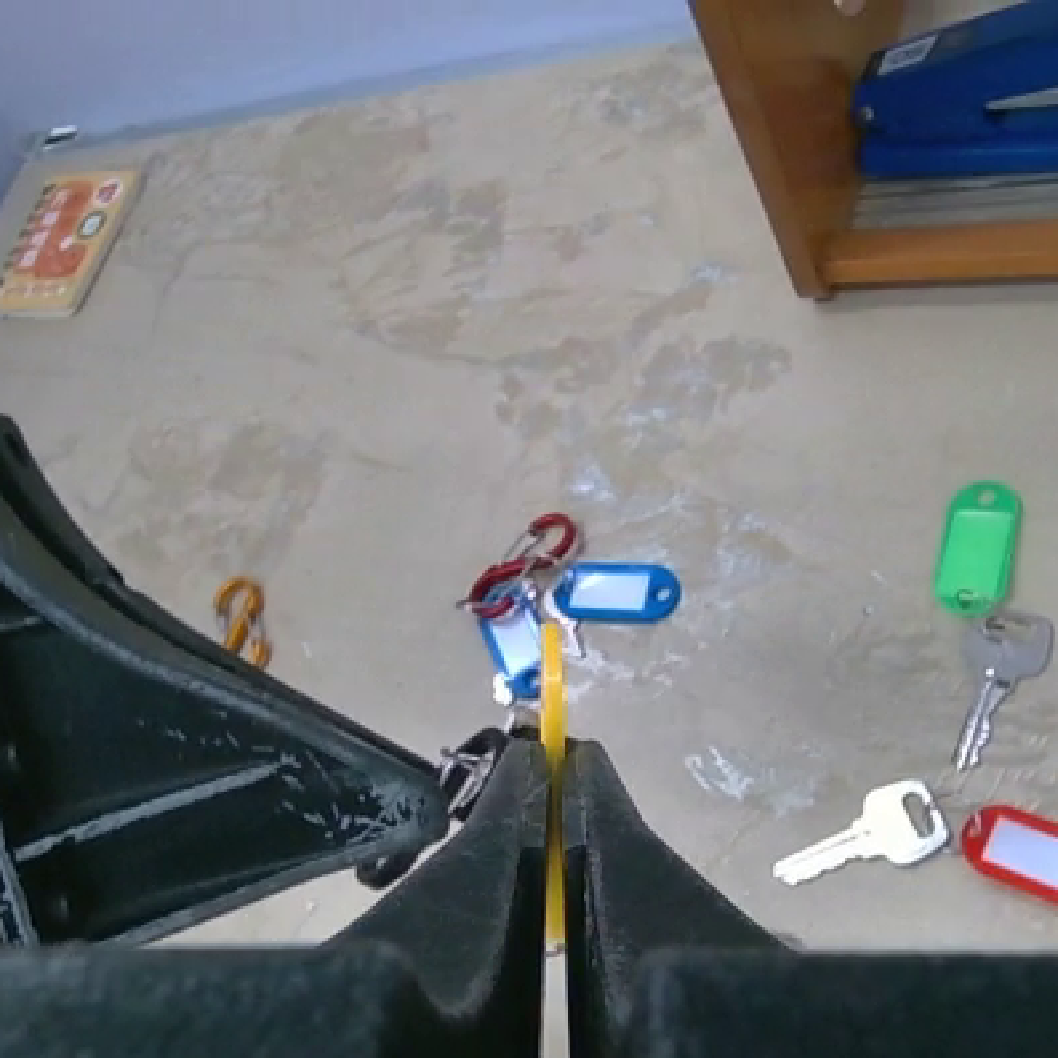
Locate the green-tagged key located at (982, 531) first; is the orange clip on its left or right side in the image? left
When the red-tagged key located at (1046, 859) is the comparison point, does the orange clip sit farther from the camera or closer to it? farther
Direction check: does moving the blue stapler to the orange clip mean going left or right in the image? left
